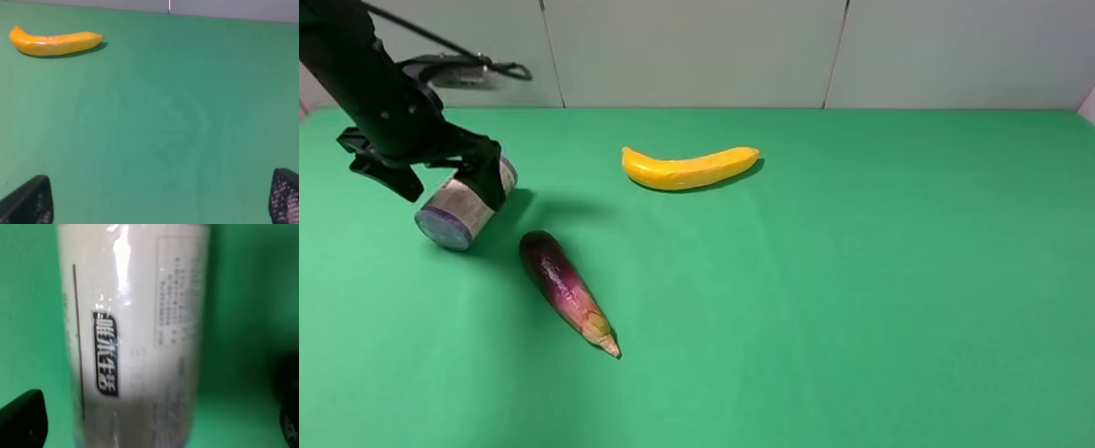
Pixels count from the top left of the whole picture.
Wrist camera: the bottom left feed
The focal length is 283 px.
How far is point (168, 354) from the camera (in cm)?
11.7
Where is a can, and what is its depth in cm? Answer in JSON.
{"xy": [136, 341], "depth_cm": 11.1}
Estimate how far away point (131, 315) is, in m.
0.108
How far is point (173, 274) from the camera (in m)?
0.106
